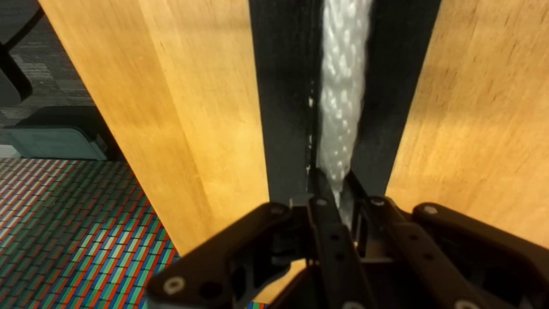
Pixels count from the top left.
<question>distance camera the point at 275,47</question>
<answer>Roughly 13.3 cm</answer>
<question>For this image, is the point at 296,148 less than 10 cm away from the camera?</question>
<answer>No</answer>
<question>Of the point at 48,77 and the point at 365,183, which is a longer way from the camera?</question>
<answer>The point at 48,77</answer>
